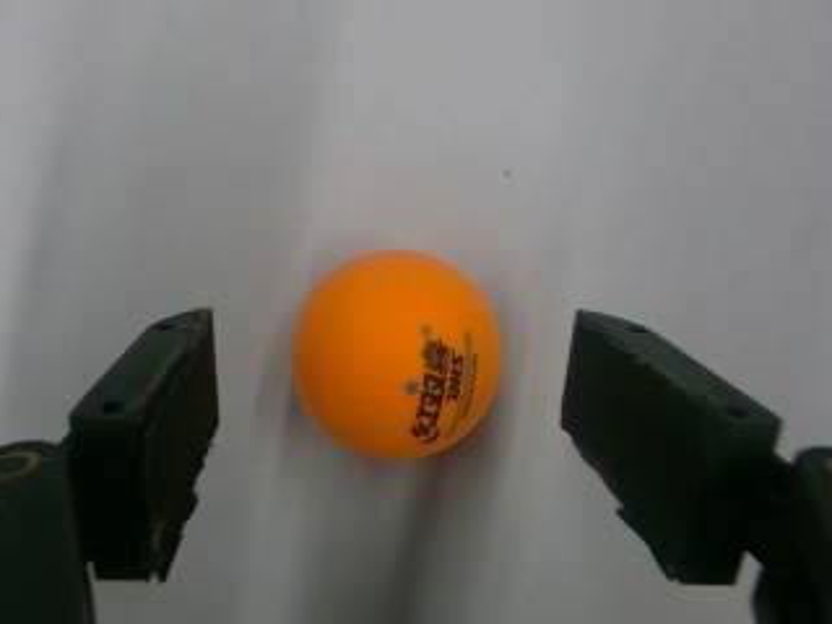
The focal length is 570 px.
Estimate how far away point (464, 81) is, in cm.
13.4
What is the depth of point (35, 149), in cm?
14.3
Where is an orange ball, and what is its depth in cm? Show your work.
Location: (399, 331)
Edge pixels: (323, 282), (468, 427)
Apparent size = sqrt((468 - 323)^2 + (427 - 282)^2) = 205 px
Real size ≈ 3.7 cm
Distance = focal length * real size / apparent size = 570 * 3.7 / 205 = 10.3 cm
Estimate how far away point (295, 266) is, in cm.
13.6
